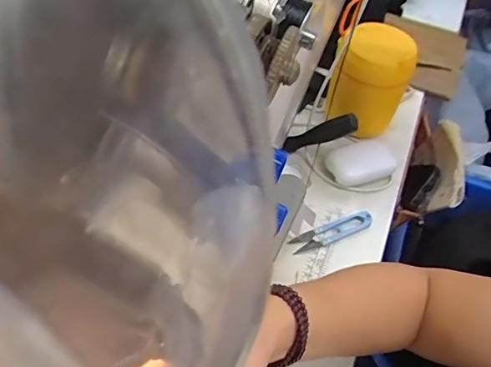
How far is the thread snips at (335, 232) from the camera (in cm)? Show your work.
Endpoints: (293, 252), (372, 221)
Physical size ~ 9.4 cm
Apparent size = sqrt((372 - 293)**2 + (252 - 221)**2) = 85 px
Focal length ~ 480 px
Depth = focal length * physical size / apparent size = 480 * 9.4 / 85 = 53.1 cm
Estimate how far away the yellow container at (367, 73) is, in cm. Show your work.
Endpoints: (406, 32), (355, 137)
Physical size ~ 14.7 cm
Apparent size = sqrt((406 - 355)**2 + (137 - 32)**2) = 117 px
Depth = focal length * physical size / apparent size = 480 * 14.7 / 117 = 60.3 cm
